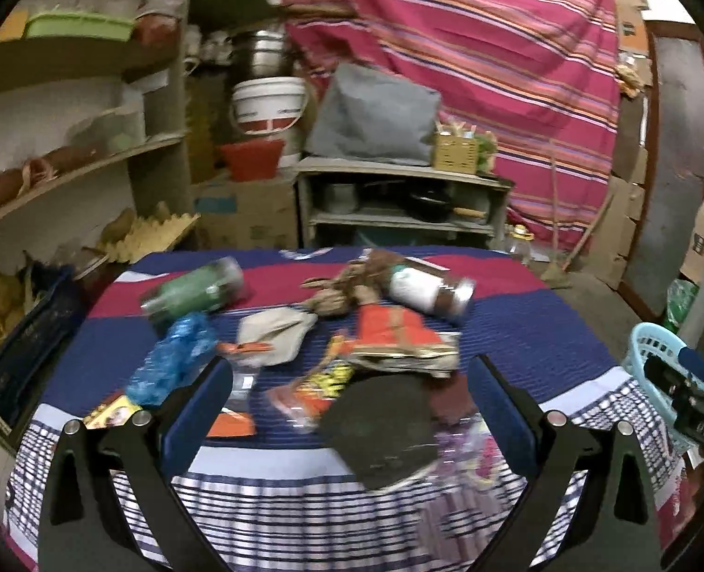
What is the depth value of the tabletop at pixel (x=534, y=336)? Give it in cm. Answer: 29.5
Which sits further from the lens, the surface at (x=568, y=118) or the surface at (x=233, y=498)? Answer: surface at (x=568, y=118)
Can you tell how far the surface at (x=472, y=472) is from the camera? Give it in cm. Answer: 16.9
I want the one farther from the camera, the surface at (x=398, y=485) or the surface at (x=490, y=405). Answer: surface at (x=398, y=485)
closer to camera: the surface at (x=160, y=276) or the surface at (x=298, y=108)? Answer: surface at (x=160, y=276)
Please give distance of the surface at (x=398, y=485) from the tabletop at pixel (x=534, y=336). Give it in cm. Answer: 23.9
